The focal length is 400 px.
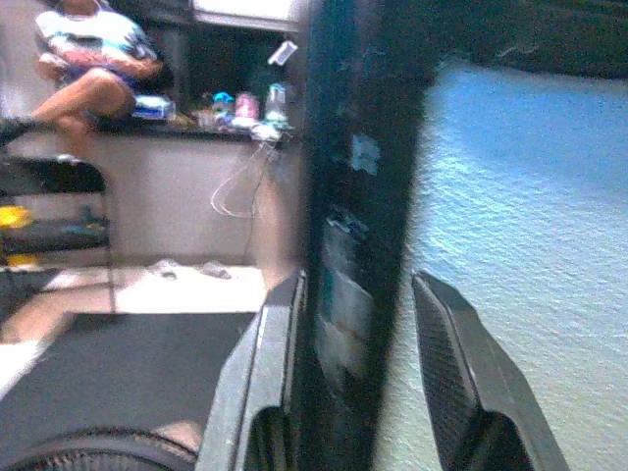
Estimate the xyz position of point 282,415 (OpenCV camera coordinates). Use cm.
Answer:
(-0.6, 3.2, 6.9)

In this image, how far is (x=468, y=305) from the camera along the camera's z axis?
89mm

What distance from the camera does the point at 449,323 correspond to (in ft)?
0.276

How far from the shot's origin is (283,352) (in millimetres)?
77

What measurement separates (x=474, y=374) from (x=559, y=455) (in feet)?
0.054

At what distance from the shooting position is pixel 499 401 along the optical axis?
0.226ft

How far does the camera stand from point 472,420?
0.070 meters

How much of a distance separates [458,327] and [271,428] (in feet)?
0.139

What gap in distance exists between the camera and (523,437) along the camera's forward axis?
6.4cm

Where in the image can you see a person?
(87, 55)

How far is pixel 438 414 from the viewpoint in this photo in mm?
85

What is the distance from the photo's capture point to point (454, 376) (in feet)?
0.254

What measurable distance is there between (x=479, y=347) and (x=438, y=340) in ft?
0.037

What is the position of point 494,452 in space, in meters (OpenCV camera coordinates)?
(0.031, 0.039, 0.070)
